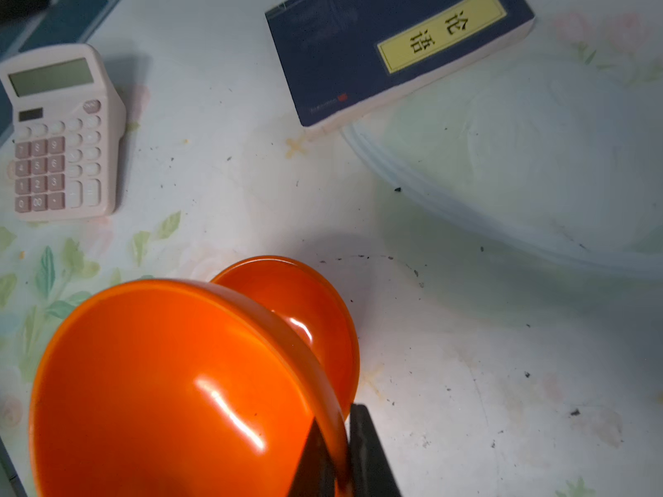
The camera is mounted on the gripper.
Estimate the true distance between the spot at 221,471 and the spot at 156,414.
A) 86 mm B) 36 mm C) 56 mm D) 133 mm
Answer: B)
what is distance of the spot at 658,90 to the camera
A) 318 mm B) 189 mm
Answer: B)
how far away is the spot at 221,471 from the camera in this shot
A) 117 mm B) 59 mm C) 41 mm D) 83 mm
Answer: A)
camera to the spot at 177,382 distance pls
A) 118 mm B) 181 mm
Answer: A)
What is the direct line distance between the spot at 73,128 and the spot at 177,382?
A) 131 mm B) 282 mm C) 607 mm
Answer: B)
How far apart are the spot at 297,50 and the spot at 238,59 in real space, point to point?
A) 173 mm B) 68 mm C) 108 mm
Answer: B)
